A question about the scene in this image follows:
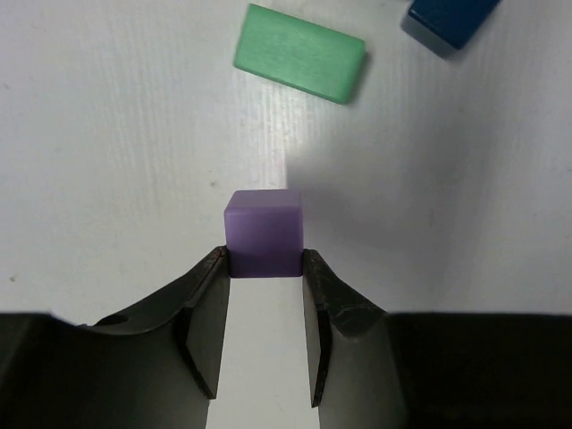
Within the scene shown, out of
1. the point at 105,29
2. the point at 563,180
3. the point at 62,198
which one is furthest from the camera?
the point at 62,198

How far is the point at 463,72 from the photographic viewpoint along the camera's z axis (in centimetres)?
18.0

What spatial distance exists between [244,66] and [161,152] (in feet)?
0.28

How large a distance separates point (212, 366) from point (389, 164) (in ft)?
0.48

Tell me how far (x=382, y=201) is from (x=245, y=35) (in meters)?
0.12

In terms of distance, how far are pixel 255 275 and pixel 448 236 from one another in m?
0.13

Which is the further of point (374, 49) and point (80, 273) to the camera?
point (80, 273)

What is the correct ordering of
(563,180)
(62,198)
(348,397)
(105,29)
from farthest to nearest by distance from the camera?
(62,198)
(105,29)
(563,180)
(348,397)

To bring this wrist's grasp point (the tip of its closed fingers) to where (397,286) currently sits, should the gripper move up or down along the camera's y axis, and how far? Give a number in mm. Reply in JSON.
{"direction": "down", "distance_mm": 26}

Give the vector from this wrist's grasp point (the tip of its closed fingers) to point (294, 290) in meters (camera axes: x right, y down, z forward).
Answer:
(0.016, 0.032, 0.086)

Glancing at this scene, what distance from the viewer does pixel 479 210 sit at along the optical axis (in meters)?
0.20

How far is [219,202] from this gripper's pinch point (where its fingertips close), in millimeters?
90

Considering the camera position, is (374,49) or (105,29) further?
(105,29)

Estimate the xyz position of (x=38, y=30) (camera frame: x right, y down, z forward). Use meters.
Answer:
(-0.152, -0.119, 0.220)

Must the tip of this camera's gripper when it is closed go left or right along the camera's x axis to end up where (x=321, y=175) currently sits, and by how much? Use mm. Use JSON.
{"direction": "right", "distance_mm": 30}

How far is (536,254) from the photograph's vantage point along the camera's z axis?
0.20m

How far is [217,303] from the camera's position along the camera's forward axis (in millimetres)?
117

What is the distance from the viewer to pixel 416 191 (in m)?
0.20

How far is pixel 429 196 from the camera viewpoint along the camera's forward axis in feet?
0.66

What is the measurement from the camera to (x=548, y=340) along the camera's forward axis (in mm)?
32

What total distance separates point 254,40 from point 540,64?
142 mm

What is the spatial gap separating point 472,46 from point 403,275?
132 millimetres

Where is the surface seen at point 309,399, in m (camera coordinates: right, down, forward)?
(0.023, 0.135, 0.260)

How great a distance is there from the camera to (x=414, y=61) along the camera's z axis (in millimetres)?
183

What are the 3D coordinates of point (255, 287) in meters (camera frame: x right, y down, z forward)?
(-0.017, 0.048, 0.241)

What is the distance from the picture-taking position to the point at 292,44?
0.17 meters

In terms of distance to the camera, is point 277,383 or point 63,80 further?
point 277,383
